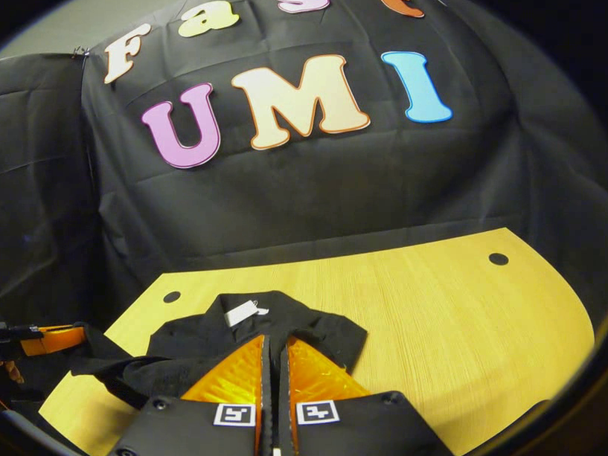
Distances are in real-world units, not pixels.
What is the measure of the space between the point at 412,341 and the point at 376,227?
1.627 ft

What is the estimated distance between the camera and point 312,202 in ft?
2.43

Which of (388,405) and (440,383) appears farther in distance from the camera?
(440,383)

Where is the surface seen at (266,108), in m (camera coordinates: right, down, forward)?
(-0.094, -0.405, 0.643)

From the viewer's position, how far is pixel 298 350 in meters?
0.12

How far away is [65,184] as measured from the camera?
1.957 ft

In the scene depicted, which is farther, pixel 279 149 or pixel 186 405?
pixel 279 149

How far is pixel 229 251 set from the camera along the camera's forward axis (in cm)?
82.6

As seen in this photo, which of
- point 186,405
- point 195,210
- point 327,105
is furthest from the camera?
point 195,210

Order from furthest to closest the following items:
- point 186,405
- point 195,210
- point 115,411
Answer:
point 195,210 > point 115,411 > point 186,405

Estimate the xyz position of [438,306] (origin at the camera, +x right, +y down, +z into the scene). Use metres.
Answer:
(0.237, 0.140, 0.355)

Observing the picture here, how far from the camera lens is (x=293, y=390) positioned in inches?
3.14

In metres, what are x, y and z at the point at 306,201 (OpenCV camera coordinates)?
(0.009, -0.091, 0.740)

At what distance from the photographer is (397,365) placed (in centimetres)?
26.6

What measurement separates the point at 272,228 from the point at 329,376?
0.70 metres

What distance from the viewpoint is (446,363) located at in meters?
0.24

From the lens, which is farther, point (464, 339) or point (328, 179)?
point (328, 179)

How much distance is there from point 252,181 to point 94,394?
2.497 ft

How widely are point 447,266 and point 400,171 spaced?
35.8cm

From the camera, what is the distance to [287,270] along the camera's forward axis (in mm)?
582

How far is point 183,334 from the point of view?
392 mm

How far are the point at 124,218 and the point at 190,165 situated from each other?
16.15 inches

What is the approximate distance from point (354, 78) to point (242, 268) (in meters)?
0.70
